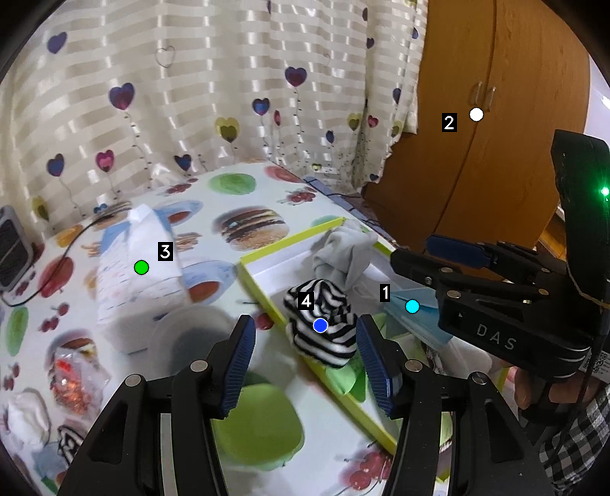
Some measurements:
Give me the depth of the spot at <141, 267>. 156 mm.
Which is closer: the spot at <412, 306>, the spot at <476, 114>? The spot at <412, 306>.
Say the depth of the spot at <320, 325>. 161 mm.
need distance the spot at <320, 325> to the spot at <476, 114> 881 mm.
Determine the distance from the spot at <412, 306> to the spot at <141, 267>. 234 mm.
